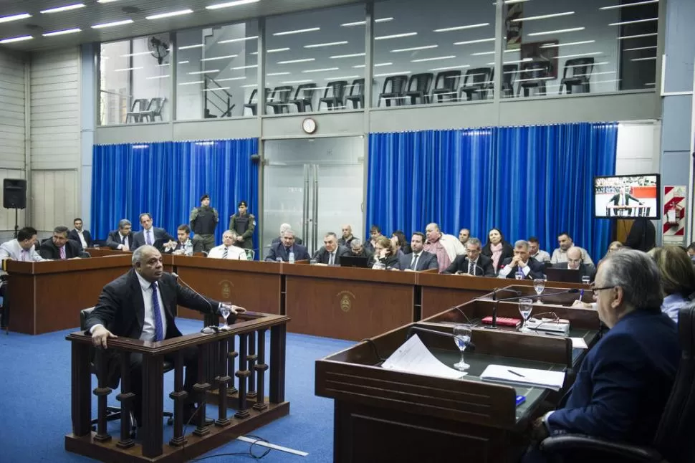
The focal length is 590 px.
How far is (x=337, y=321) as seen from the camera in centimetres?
646

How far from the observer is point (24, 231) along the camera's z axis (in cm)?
675

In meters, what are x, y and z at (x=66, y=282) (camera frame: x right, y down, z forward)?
(-3.25, 0.59, 6.84)

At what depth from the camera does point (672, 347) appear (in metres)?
1.87

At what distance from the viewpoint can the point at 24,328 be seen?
659cm

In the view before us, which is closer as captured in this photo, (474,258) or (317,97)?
(474,258)

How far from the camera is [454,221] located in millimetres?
8945

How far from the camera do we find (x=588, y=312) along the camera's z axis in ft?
11.5

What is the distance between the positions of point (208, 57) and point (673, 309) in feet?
34.5

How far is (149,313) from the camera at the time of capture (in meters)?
3.76

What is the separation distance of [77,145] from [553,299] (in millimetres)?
11198

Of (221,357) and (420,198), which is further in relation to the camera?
(420,198)

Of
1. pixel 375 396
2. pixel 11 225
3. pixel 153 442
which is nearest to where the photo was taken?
pixel 375 396

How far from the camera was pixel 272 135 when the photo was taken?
10.5 m

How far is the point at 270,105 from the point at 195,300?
24.2 ft

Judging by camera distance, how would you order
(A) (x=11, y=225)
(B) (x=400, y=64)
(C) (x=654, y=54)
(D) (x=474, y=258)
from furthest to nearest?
1. (A) (x=11, y=225)
2. (B) (x=400, y=64)
3. (C) (x=654, y=54)
4. (D) (x=474, y=258)

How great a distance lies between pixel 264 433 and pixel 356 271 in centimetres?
274

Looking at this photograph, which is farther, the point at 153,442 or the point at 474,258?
the point at 474,258

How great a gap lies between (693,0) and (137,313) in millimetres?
7196

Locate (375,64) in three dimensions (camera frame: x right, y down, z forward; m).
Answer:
(0.48, -2.84, 10.09)

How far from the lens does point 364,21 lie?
10.5 m

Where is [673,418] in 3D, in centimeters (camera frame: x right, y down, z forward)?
(96, 55, 175)

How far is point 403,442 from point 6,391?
3.81 m
